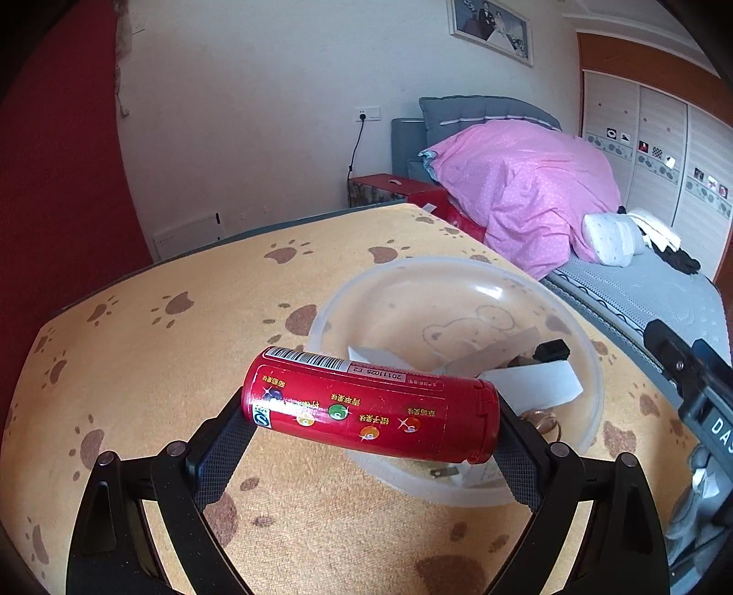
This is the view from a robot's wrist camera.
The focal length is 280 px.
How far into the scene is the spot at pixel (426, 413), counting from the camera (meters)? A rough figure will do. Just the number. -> 0.08
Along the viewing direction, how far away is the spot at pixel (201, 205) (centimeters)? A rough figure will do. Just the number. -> 125
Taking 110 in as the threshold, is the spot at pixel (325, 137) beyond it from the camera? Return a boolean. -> false
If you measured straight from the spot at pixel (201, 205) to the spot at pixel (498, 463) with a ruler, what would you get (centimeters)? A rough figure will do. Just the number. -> 162
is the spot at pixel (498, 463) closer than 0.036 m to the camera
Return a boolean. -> false
